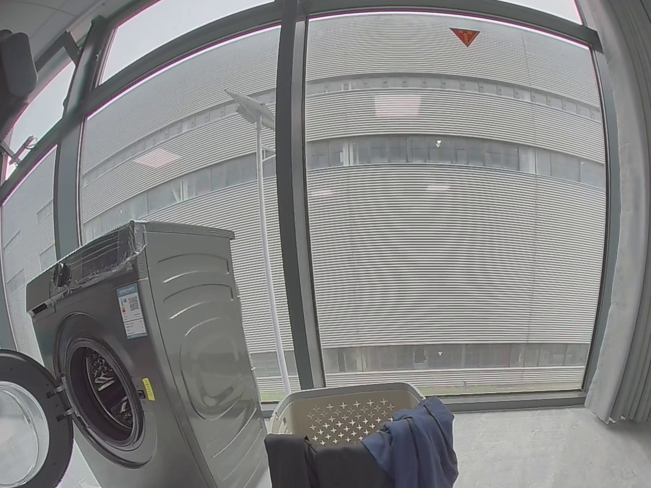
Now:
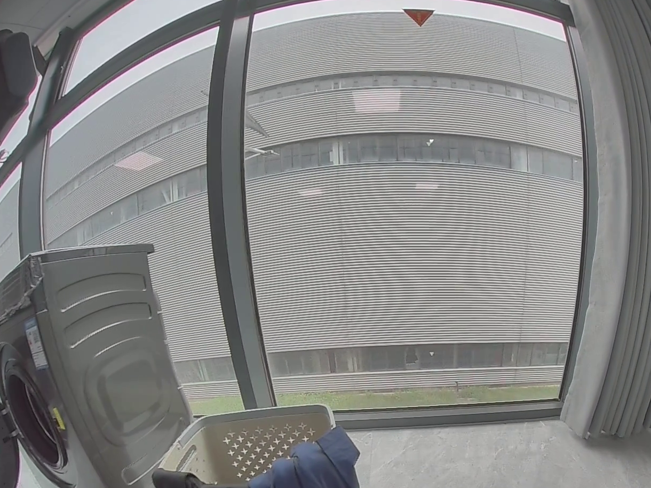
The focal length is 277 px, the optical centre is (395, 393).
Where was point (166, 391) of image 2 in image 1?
[241, 374]
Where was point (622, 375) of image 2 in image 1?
[639, 367]
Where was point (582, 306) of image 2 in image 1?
[603, 306]
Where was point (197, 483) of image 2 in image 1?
[312, 445]
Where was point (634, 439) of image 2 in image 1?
[649, 424]
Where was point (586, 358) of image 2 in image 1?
[608, 353]
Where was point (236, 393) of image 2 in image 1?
[288, 380]
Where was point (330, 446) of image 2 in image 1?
[434, 409]
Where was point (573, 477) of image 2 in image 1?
[600, 453]
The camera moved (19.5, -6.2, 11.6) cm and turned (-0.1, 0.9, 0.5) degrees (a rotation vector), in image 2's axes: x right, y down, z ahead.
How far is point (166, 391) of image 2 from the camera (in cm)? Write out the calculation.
Match in image 1: (241, 374)
Lens distortion: too large to triangulate
Depth by eye ≈ 69.9 cm
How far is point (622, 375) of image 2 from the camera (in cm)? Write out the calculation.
Match in image 1: (639, 367)
Lens distortion: too large to triangulate
Depth by eye ≈ 92.5 cm
